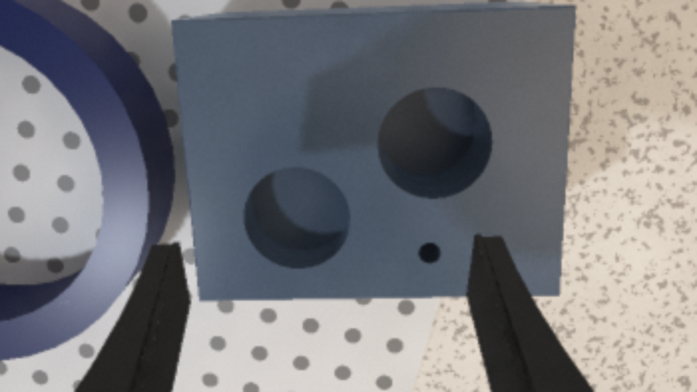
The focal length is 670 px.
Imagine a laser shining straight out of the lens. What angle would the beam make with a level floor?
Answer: 73 degrees.
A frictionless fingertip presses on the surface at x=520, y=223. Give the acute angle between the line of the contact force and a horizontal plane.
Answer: 90 degrees.
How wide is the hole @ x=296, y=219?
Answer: 1 inch.
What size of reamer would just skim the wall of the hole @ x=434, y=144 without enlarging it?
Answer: 1 inch.
